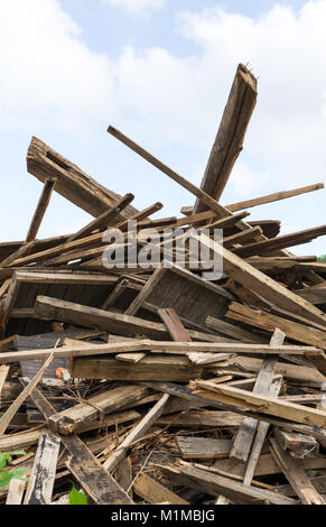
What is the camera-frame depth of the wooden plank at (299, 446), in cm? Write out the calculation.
Edge pixels: (274, 435), (319, 445)
Real size across the view ≈ 39.8 cm
Size in pixels = √((319 − 274)² + (445 − 435)²) = 46 px
Focal length ≈ 420 px
Depth = focal length × real size / size in pixels = 420 × 39.8 / 46 = 363.4 cm
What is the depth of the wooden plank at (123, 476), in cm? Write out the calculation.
Edge pixels: (129, 456), (129, 495)
Real size across the view ≈ 33.8 cm
Size in pixels = 495 − 456 = 39 px
Depth = focal length × real size / size in pixels = 420 × 33.8 / 39 = 364.0 cm
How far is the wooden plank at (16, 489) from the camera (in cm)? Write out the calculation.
Edge pixels: (18, 478), (13, 504)
Real size across the view ≈ 18.9 cm
Size in pixels = √((18 − 13)² + (504 − 478)²) = 26 px
Depth = focal length × real size / size in pixels = 420 × 18.9 / 26 = 305.3 cm
